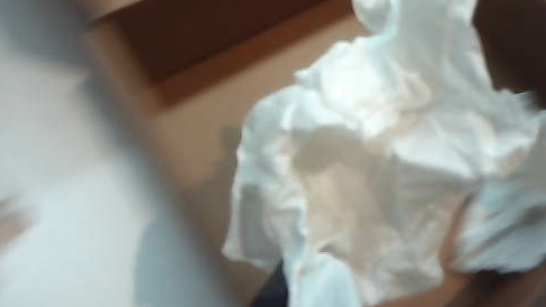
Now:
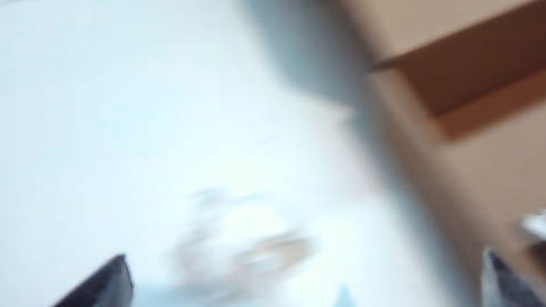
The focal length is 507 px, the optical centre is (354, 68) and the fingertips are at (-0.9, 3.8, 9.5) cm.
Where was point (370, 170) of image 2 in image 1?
[103, 133]
